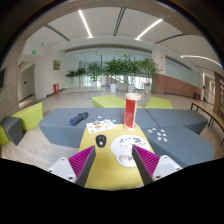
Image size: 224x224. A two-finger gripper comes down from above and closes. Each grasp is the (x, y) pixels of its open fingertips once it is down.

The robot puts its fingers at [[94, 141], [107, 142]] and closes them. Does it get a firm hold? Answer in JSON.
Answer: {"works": true}

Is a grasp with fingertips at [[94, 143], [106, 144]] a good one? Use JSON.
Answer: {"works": true}

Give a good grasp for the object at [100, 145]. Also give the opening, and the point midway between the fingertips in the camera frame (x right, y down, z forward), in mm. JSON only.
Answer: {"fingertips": [[94, 141], [108, 142]], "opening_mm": 84, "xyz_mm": [-66, 179, 492]}

